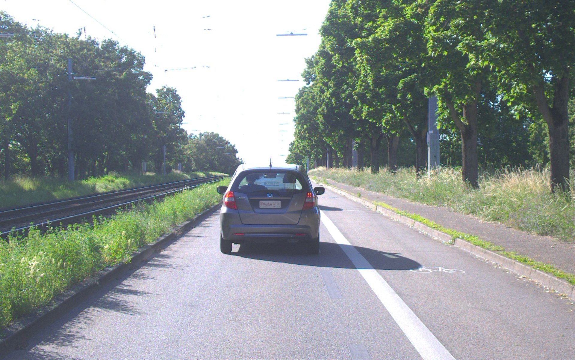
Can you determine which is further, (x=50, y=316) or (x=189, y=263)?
(x=189, y=263)

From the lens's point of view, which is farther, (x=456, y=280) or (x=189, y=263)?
(x=189, y=263)

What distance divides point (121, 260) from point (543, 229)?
922cm

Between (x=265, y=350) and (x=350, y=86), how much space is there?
166ft

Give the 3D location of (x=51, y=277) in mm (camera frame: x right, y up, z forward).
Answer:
(-2367, -1017, 10375)

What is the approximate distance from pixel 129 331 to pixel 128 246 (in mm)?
4812

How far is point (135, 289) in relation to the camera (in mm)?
12343

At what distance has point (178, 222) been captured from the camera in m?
20.3

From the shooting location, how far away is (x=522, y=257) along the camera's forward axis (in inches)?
606

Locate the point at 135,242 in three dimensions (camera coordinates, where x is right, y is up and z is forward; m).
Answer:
(-2.29, -1.00, 15.64)

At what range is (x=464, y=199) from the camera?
29668 millimetres

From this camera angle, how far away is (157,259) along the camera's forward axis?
1584 cm

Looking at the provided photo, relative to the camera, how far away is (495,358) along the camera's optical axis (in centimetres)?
824

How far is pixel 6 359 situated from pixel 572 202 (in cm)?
1423

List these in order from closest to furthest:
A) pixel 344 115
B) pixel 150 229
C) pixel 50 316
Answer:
pixel 50 316, pixel 150 229, pixel 344 115

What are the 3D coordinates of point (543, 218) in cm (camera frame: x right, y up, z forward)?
(507, -83, 2020)

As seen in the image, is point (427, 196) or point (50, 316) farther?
point (427, 196)

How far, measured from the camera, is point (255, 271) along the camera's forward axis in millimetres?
14364

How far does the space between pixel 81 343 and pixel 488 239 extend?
38.3 feet

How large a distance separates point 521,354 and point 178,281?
227 inches

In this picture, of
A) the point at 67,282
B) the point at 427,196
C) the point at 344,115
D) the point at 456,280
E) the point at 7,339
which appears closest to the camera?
the point at 7,339

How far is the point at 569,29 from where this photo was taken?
21.1 meters

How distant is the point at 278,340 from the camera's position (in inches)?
352
